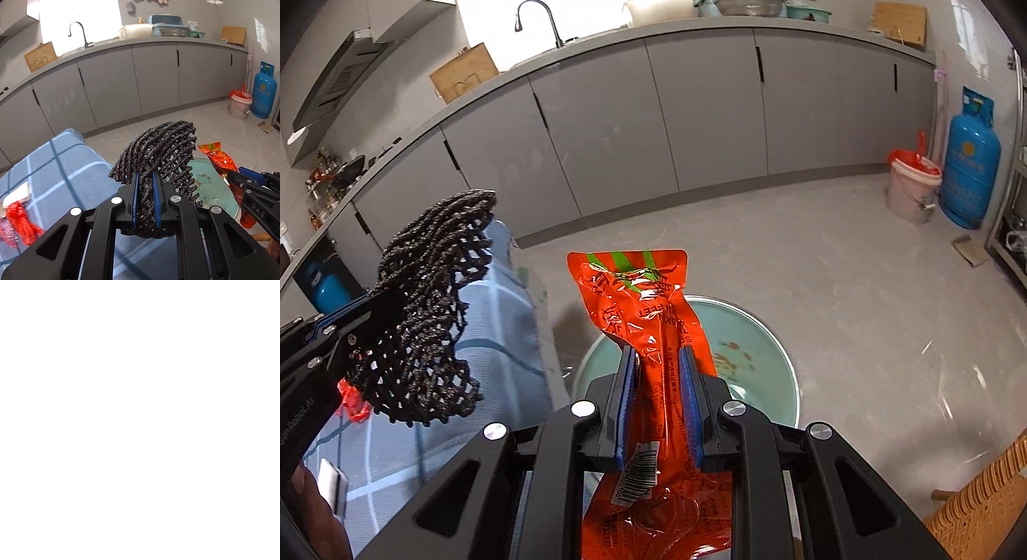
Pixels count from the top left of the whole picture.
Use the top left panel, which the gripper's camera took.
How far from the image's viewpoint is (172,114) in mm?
1349

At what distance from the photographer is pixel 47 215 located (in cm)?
18.6

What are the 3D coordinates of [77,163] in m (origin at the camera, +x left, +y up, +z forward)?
(0.149, -0.055, 0.289)

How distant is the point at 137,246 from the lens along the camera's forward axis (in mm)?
139

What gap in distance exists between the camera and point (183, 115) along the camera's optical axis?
131.4 cm

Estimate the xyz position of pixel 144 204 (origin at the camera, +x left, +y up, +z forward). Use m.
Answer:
(-0.004, -0.054, 0.103)

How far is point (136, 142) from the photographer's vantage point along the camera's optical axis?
14.0 centimetres

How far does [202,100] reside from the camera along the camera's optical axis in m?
1.368

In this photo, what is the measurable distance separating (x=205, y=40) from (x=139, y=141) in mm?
1410

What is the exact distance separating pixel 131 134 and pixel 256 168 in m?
1.089

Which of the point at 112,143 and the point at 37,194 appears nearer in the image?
the point at 37,194

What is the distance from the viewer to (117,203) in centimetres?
7.2

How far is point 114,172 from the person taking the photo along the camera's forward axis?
137 mm

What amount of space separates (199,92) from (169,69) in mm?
475

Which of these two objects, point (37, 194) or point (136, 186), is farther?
point (37, 194)

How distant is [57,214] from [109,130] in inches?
43.99
